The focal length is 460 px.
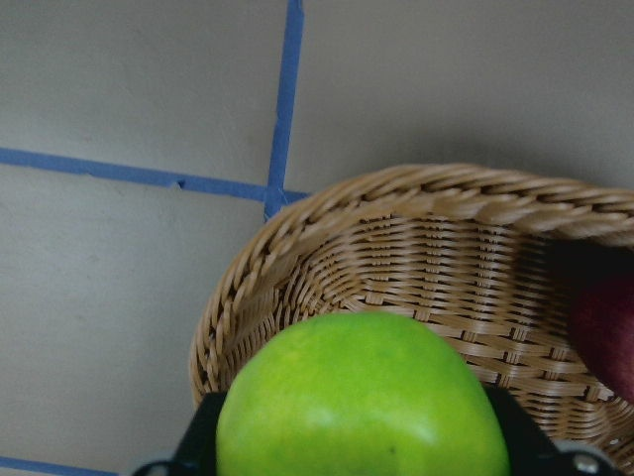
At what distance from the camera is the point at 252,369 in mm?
153

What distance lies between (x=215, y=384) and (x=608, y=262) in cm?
24.2

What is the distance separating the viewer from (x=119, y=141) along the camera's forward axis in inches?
10.94

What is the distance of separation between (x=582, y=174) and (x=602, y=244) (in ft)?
0.144

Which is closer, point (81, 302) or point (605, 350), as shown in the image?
point (605, 350)

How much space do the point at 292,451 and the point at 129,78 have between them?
229 millimetres

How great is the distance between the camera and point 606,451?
0.317 metres

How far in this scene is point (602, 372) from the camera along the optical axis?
0.826 feet

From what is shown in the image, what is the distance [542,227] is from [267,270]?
0.156 metres

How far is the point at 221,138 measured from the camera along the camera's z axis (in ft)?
0.907

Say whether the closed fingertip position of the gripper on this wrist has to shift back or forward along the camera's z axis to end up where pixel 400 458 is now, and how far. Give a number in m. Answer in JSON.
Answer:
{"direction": "back", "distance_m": 0.028}

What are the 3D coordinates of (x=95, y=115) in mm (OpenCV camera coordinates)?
(-133, -73, 274)

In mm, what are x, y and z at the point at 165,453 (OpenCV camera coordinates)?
(-116, 163, 348)

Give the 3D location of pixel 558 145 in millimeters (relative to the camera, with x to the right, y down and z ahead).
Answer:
(142, -55, 274)

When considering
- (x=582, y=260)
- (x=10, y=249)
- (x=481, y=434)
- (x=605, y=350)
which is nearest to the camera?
(x=481, y=434)

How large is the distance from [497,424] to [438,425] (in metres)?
0.017

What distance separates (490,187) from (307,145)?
0.112 m

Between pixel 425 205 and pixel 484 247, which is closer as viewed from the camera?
pixel 425 205

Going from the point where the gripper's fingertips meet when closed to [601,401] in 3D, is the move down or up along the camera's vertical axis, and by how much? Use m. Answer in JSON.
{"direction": "down", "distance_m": 0.052}

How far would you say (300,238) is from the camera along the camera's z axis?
8.60 inches

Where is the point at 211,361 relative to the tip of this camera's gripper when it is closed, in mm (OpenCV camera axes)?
(-67, 6, 78)

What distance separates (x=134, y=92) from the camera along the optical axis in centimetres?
26.9

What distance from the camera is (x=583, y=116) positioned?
269 mm

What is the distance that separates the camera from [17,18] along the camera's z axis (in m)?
0.258

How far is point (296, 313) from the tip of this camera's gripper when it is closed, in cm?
13.4

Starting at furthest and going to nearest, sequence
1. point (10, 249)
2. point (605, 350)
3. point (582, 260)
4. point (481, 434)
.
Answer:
point (10, 249) > point (582, 260) > point (605, 350) > point (481, 434)

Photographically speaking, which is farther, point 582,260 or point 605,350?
point 582,260
